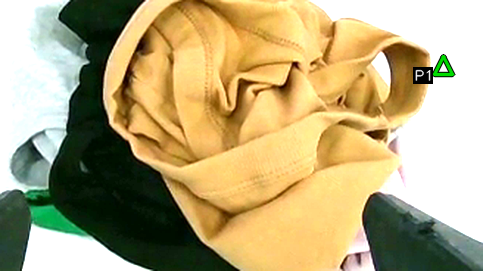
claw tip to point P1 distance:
13.0 inches
